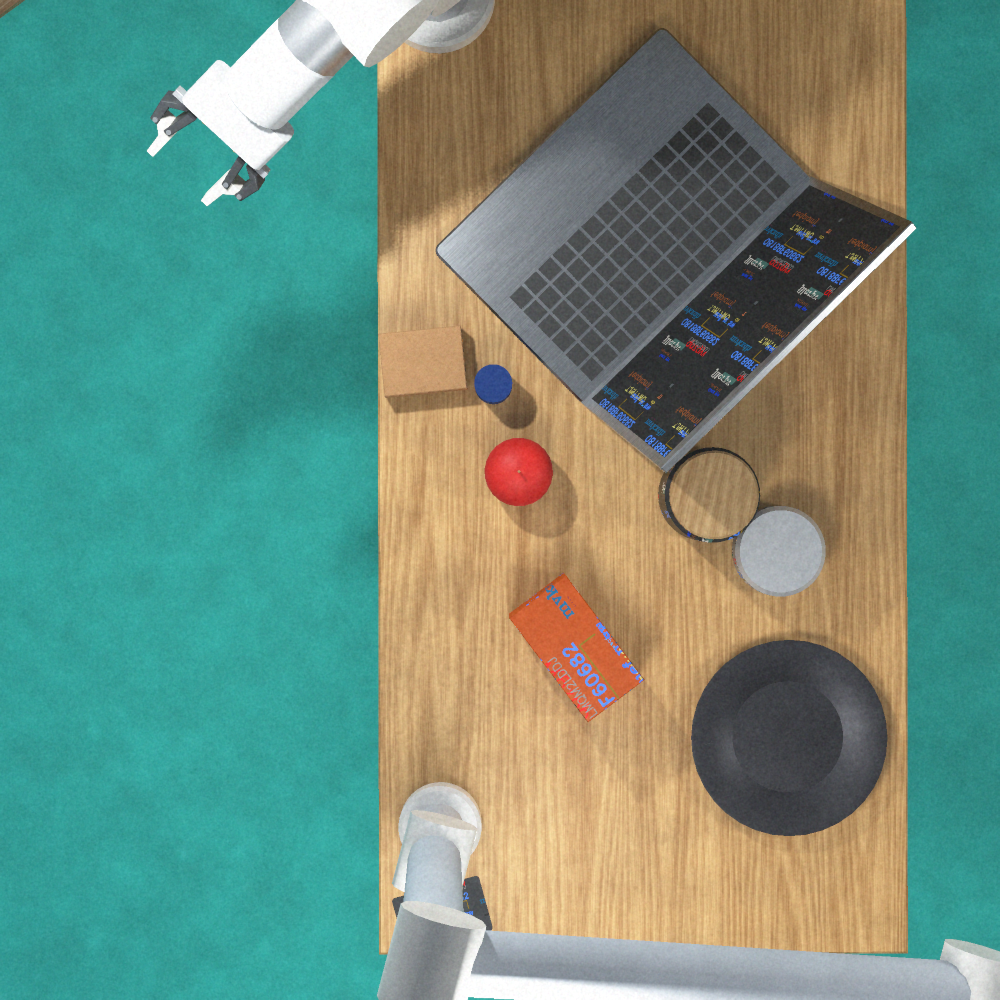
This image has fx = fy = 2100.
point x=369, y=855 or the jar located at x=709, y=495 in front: jar located at x=709, y=495
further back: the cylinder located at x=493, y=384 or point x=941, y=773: point x=941, y=773
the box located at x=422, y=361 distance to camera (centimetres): 197
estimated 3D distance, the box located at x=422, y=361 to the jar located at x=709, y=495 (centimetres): 30
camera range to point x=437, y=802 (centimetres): 196
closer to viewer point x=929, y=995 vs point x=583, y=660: point x=929, y=995
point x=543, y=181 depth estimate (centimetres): 198
